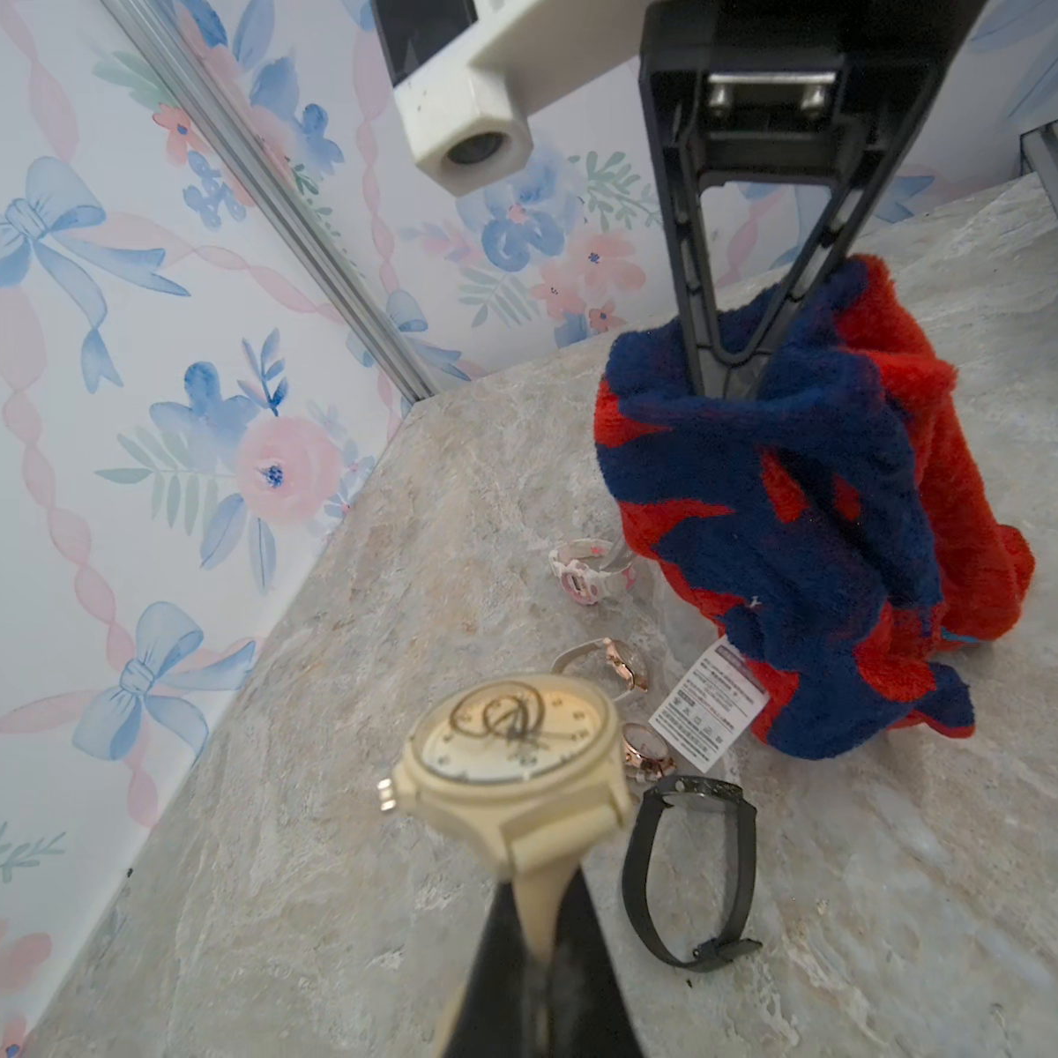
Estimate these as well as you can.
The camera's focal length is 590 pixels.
Question: Suppose a robot drags the red-and-blue cloth at (805, 509) a little to the left. Relative to the image, is that toward the centre or away from the centre?
(A) away from the centre
(B) toward the centre
Answer: (B) toward the centre

Question: Which side should I shove the black watch at (728, 945) from, left or right, so it slides out of the frame across the more distant side edge?
(A) right
(B) left
Answer: (A) right

